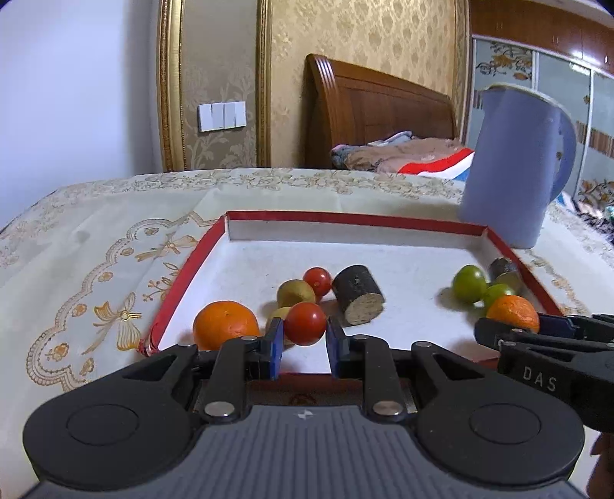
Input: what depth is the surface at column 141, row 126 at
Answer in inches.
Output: Somewhere near 29.3 in.
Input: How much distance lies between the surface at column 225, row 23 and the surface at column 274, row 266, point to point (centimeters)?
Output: 89.8 cm
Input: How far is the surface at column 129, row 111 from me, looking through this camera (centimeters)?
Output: Approximately 69.2 cm.
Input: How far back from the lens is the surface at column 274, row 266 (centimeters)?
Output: It's about 28.0 cm away.
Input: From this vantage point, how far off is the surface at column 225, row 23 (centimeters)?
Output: Looks like 68.5 cm.
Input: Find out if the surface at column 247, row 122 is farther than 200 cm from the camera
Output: no
